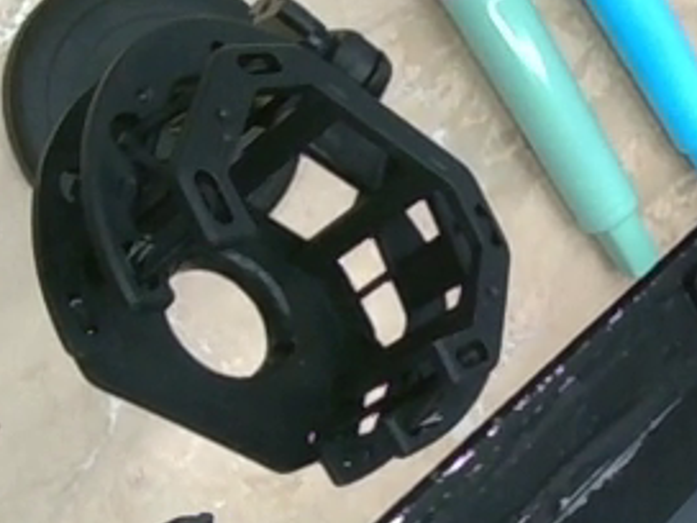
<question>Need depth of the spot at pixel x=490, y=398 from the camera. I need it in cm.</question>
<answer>52.9 cm.</answer>
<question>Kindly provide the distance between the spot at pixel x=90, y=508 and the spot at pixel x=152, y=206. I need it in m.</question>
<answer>0.265 m.</answer>
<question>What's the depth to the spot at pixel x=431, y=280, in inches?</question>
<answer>11.1 in.</answer>
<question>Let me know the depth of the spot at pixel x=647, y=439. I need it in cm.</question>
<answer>56.0 cm.</answer>
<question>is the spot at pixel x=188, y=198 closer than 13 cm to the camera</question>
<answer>No.</answer>
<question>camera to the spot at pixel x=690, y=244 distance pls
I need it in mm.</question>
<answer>577 mm.</answer>
